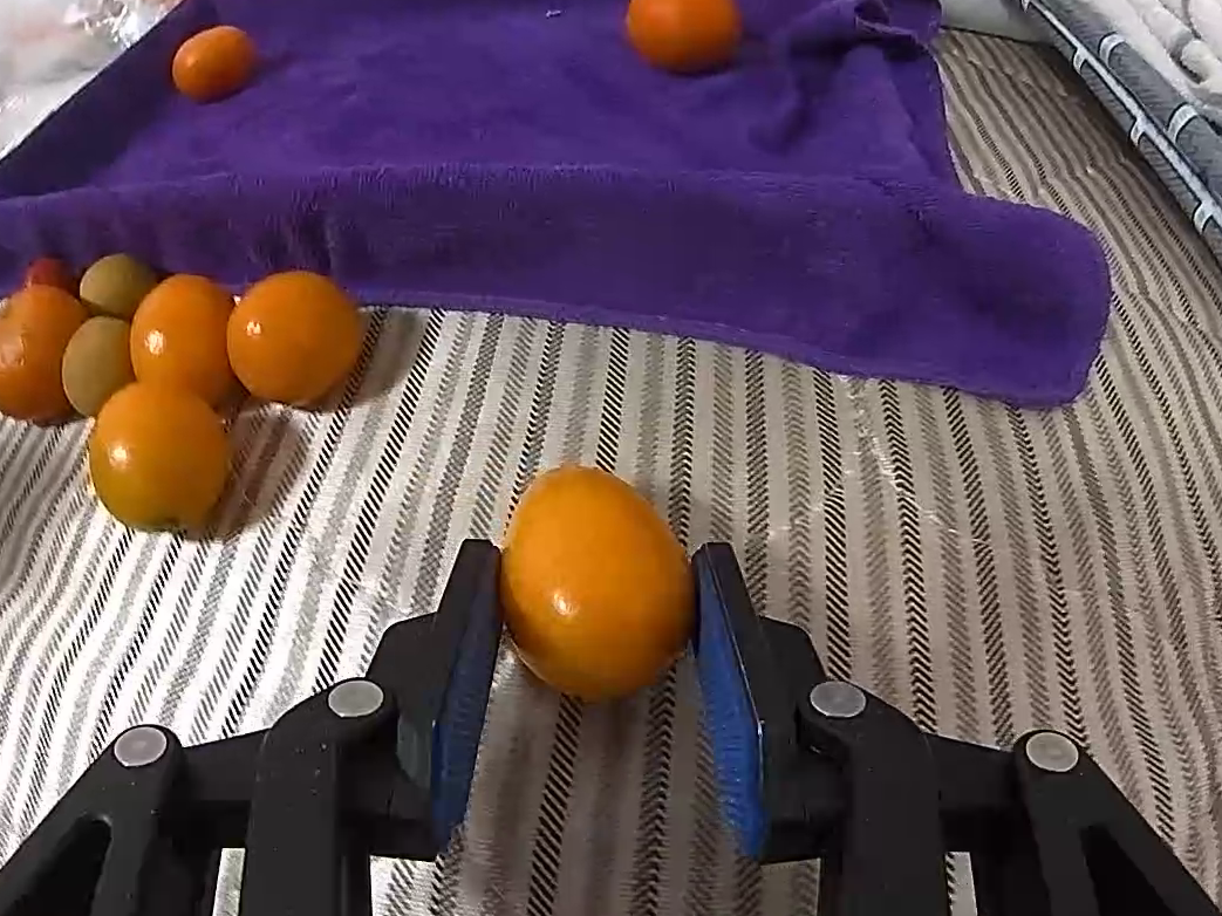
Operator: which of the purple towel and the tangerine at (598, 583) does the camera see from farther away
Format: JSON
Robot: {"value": "purple towel"}
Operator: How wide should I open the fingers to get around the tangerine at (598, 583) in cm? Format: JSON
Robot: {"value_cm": 2.9}
